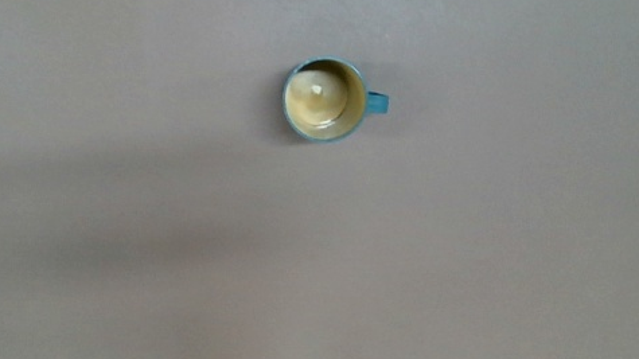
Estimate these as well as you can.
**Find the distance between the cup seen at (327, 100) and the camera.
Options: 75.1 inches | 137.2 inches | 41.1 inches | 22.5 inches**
22.5 inches

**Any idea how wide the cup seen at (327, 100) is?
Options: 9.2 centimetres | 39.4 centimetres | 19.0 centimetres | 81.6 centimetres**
9.2 centimetres

